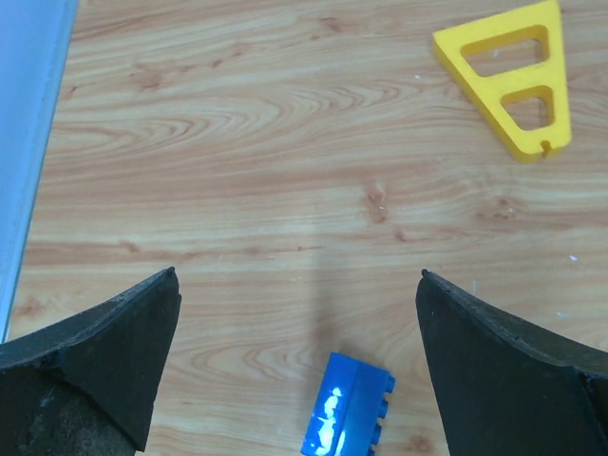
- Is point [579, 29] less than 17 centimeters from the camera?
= no
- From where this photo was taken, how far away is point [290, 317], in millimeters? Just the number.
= 307
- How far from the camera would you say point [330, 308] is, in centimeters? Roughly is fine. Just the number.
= 30
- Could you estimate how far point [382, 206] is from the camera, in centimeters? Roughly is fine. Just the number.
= 32
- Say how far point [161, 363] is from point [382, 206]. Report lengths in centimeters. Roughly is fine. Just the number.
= 22
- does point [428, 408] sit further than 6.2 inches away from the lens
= yes
